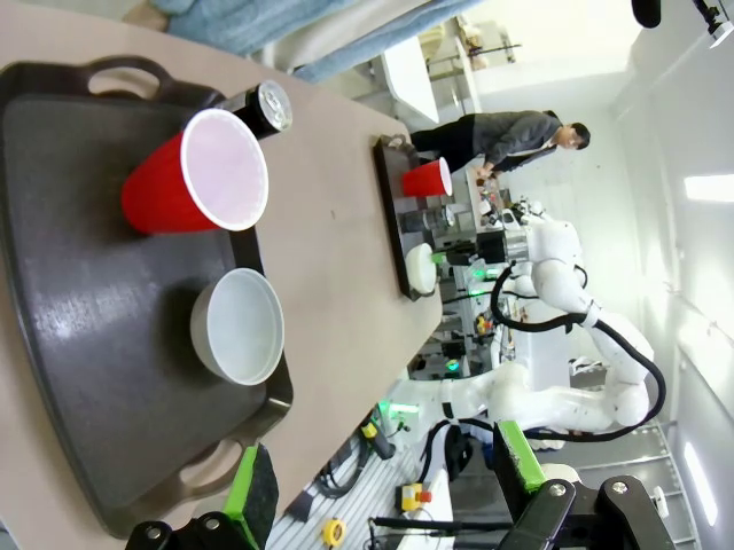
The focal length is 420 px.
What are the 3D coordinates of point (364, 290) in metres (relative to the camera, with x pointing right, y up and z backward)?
(0.011, -0.012, -0.774)

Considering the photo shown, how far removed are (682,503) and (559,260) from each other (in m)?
4.039

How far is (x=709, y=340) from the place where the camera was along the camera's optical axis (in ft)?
8.802

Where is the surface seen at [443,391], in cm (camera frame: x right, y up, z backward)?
(23.5, -29.6, -110.9)

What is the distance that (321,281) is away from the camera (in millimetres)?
642

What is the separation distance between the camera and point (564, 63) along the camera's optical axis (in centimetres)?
356.8

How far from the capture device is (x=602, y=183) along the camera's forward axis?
4.173m

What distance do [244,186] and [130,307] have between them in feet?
0.491

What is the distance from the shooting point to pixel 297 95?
0.656 metres

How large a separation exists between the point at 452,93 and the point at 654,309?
128.85 inches

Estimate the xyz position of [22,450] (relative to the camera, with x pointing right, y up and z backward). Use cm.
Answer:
(-25.4, -12.6, -22.2)

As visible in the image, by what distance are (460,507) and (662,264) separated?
321.6 cm

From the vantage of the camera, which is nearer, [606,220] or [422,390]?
[422,390]

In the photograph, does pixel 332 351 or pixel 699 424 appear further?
pixel 699 424

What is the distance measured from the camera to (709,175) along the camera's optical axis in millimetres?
2435

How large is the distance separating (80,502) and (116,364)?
128mm

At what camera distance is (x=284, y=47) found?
0.609 meters

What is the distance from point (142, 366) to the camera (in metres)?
0.337

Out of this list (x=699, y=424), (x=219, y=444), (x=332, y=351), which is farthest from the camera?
(x=699, y=424)

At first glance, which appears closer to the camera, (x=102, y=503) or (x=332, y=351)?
(x=102, y=503)

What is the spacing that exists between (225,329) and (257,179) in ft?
0.549

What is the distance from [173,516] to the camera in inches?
13.31

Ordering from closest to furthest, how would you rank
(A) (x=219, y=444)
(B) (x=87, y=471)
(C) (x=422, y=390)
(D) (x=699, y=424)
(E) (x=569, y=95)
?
(B) (x=87, y=471), (A) (x=219, y=444), (C) (x=422, y=390), (D) (x=699, y=424), (E) (x=569, y=95)
